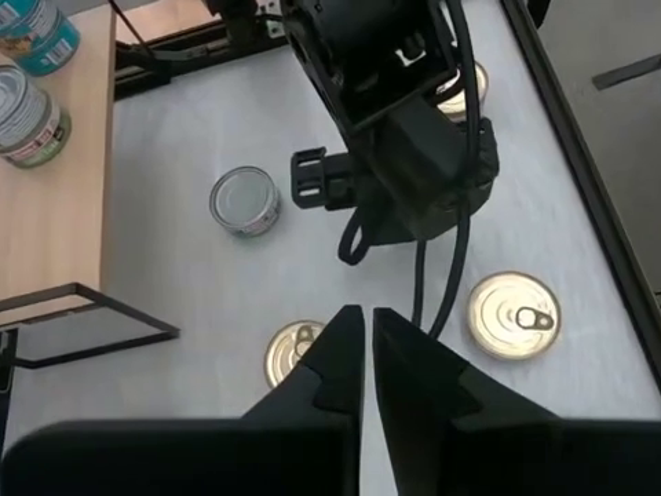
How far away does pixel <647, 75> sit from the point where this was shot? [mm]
Looks like 1489 millimeters.
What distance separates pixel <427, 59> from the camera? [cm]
Looks like 26.6 centimeters.
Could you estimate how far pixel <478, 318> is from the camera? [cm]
43.6 centimeters.
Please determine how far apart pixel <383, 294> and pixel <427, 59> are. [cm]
Somewhere around 29.2 centimeters.
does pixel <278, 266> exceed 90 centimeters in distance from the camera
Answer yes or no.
no
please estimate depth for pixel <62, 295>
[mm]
It's roughly 373 millimeters from the lens.
